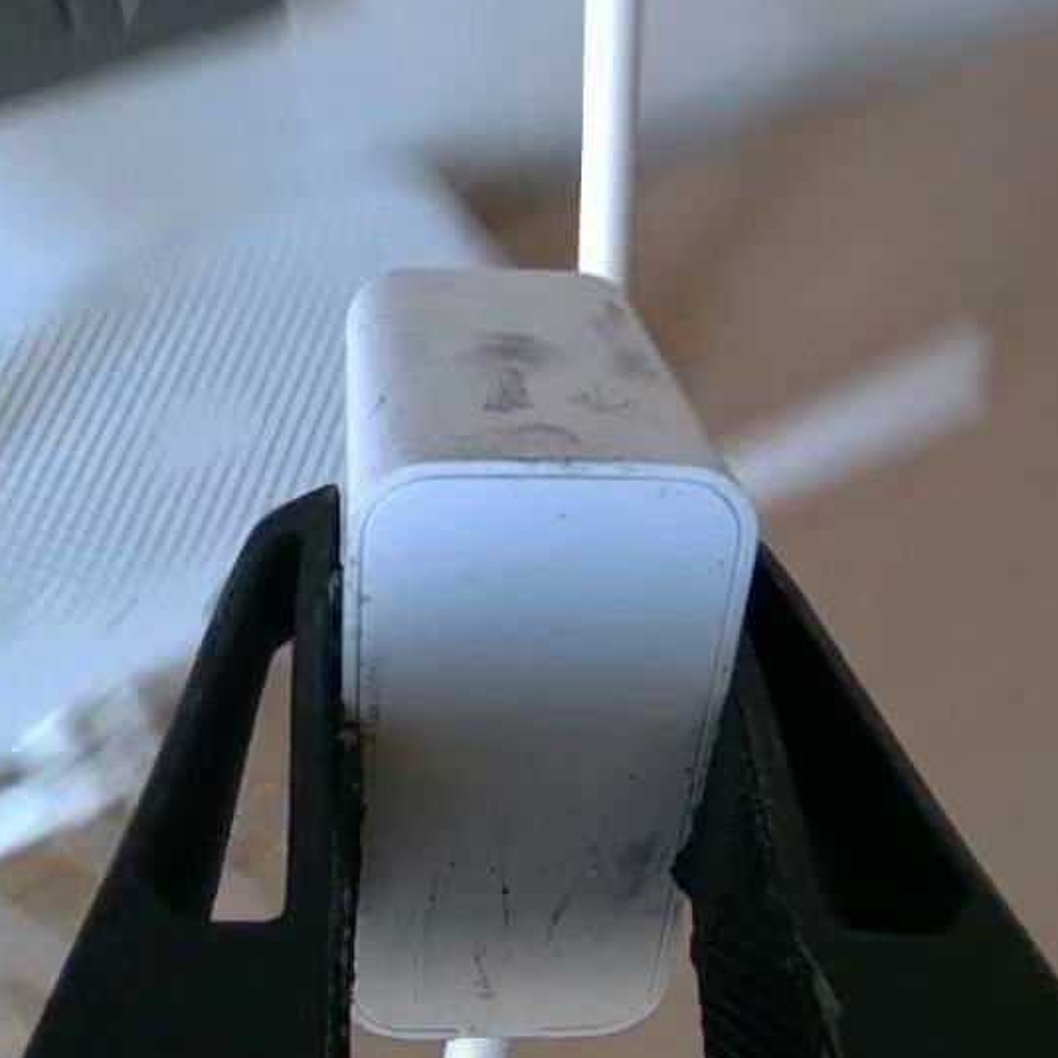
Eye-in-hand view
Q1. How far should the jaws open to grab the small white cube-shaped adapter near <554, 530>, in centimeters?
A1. roughly 2.8 cm

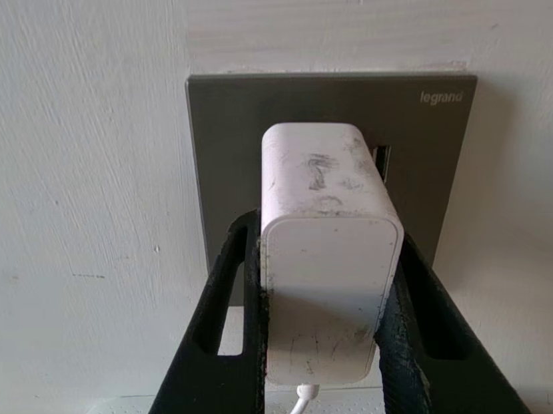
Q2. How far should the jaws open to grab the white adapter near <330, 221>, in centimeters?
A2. roughly 3.0 cm

